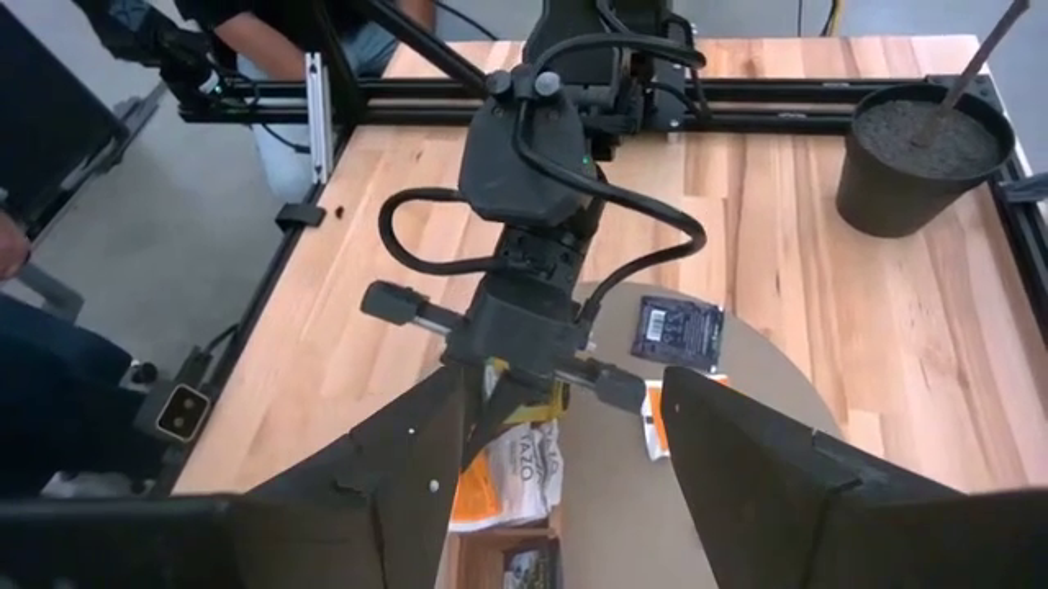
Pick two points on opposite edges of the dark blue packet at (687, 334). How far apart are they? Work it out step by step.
Physical span ≈ 7.3 cm
Edges: (638, 324), (720, 341)
Span in the image = √((720 - 638)² + (341 - 324)²) = 84 px
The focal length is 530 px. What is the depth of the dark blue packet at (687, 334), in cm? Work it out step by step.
Depth = focal length · physical span / span in the image = 530 · 7.3 / 84 = 46.1 cm
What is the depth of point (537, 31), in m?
0.317
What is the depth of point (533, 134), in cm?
25.2
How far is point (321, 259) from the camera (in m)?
0.597
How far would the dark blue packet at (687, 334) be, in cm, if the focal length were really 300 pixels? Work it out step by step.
Depth = focal length · physical span / span in the image = 300 · 7.3 / 84 = 26.1 cm
